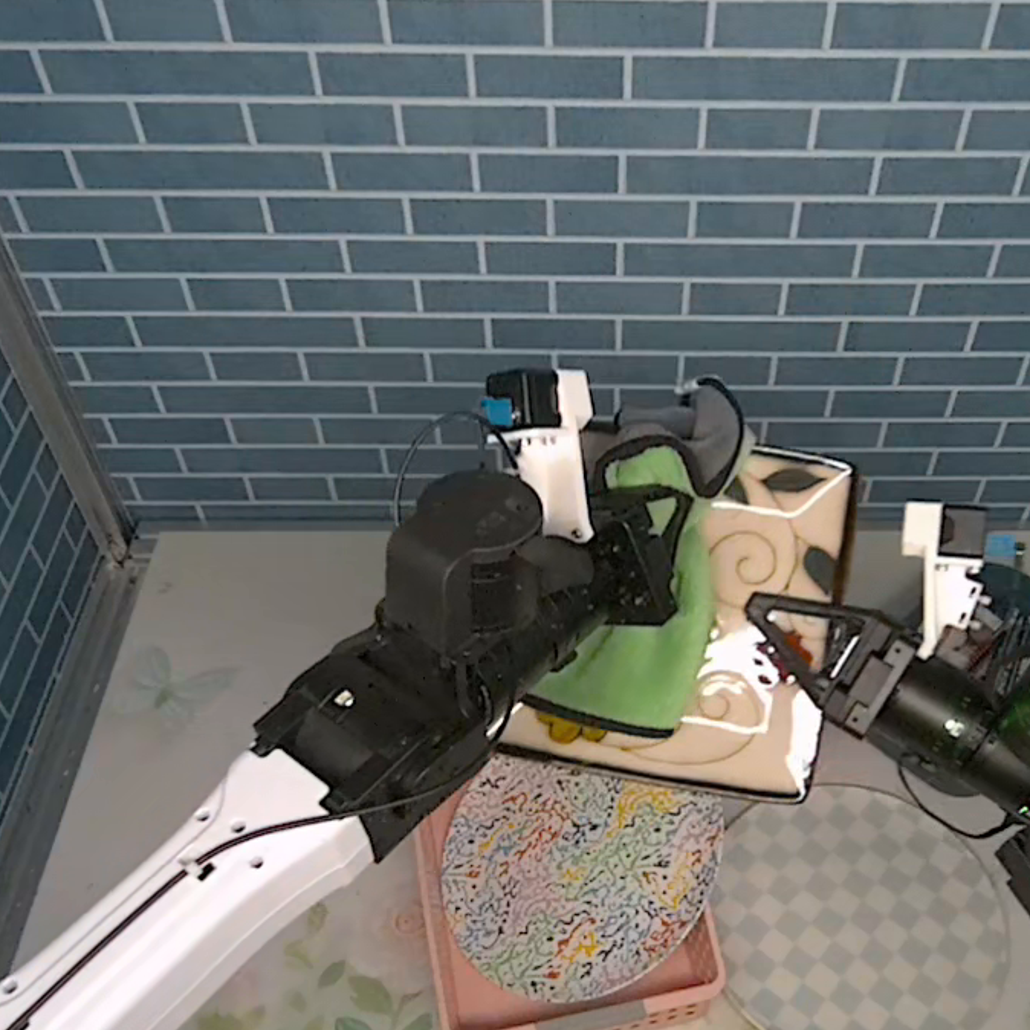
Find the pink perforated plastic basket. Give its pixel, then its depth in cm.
(476, 1018), 88.3 cm
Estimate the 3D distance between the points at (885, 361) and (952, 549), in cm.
51.6
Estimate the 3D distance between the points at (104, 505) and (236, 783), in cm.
84.9
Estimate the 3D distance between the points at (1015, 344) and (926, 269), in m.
0.133
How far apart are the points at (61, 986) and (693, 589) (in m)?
0.375
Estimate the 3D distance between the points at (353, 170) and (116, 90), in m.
0.190
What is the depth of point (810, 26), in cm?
86.6
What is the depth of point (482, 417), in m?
0.562
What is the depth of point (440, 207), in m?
0.978
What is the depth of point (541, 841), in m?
0.951
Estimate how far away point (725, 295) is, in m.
1.045
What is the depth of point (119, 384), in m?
1.120
